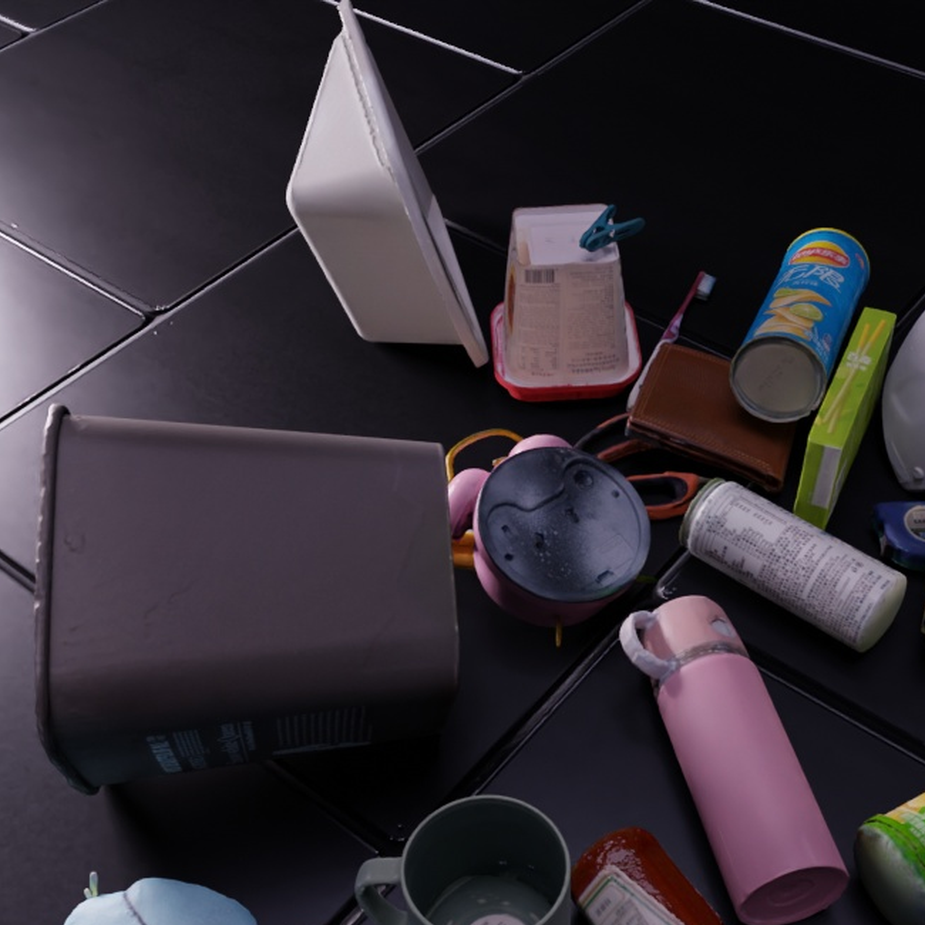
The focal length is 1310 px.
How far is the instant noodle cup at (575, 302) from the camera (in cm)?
101.4
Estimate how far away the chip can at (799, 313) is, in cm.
100.0
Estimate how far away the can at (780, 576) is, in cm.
87.2
